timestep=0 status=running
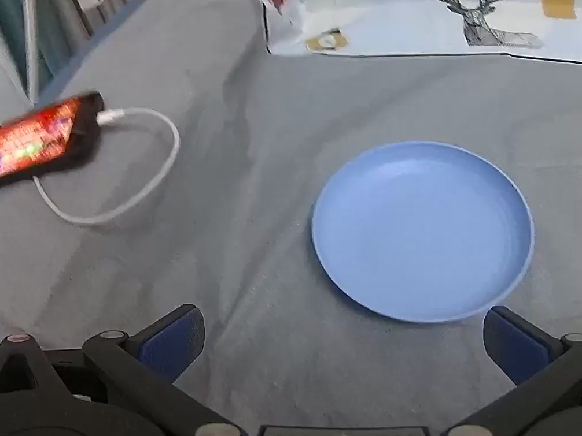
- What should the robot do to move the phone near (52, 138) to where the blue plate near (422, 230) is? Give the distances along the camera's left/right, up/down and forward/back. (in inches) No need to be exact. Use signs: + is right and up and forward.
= (12, -3, 5)
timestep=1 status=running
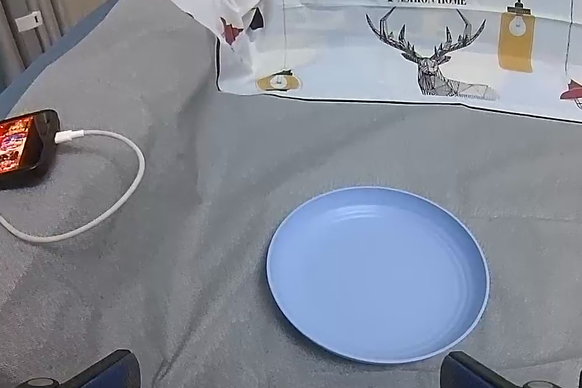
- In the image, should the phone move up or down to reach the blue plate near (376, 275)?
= down
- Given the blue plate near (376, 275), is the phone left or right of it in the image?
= left
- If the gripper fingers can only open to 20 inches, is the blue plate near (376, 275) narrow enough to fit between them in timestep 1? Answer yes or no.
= Yes.
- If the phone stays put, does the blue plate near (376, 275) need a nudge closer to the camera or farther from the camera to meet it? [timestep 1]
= closer
